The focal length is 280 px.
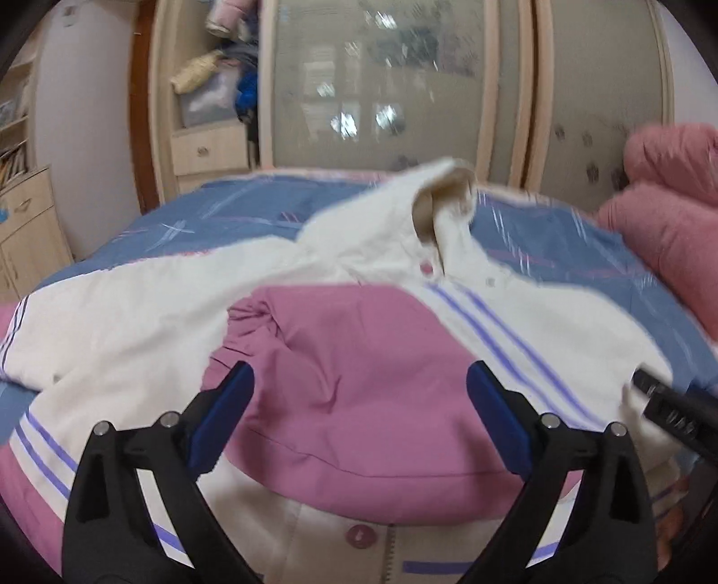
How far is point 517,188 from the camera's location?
0.88 meters

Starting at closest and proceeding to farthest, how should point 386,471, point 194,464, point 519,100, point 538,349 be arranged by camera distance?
point 194,464, point 386,471, point 538,349, point 519,100

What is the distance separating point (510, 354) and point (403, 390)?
0.298 feet

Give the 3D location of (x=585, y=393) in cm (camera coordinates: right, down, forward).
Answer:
(18.1, 8.6, 15.2)

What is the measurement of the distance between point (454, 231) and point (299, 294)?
0.762ft

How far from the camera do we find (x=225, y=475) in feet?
0.37

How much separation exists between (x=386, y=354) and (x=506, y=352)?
94 millimetres

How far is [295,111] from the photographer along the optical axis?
2.681 feet

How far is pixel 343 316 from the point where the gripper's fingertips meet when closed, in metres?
0.05

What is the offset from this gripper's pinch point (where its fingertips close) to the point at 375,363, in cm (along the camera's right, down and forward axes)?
(1.0, 1.2, 3.3)

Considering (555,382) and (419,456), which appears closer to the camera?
(419,456)

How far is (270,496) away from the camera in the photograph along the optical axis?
0.355ft

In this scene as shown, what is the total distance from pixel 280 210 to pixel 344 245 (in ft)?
0.82

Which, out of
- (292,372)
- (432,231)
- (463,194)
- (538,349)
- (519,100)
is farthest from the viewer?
(519,100)

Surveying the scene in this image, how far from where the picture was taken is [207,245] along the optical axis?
343 millimetres

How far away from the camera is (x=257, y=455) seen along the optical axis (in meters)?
0.12

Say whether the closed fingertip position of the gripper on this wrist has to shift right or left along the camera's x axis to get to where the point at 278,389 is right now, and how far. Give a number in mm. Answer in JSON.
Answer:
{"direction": "left", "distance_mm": 47}

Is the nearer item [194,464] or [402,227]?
[194,464]

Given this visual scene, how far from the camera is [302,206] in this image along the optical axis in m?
0.49

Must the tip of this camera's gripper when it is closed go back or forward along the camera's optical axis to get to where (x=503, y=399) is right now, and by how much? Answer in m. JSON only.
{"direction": "back", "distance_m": 0.050}

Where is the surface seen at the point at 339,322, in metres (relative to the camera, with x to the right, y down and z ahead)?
(-0.013, 0.023, 0.177)

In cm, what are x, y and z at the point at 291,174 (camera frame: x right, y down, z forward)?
(-21.2, -34.5, 78.9)

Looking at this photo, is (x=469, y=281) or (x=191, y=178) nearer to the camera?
(x=469, y=281)

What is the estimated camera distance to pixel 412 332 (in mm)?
180

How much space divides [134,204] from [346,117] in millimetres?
1968

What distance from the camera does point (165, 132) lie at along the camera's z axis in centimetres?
90.1

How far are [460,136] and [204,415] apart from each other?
1.00 m
